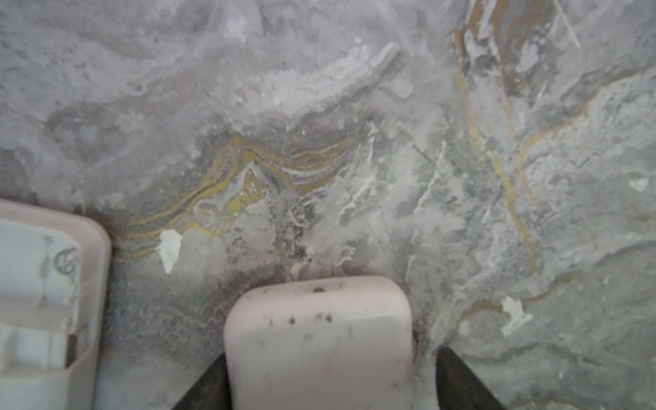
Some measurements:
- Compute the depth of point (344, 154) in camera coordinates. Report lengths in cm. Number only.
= 8.9
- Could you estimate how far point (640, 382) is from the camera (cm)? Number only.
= 11.5
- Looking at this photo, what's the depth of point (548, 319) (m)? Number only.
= 0.106
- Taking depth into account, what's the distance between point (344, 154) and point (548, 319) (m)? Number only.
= 0.094
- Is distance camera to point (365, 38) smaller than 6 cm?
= No.
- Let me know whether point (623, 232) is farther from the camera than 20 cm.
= No.
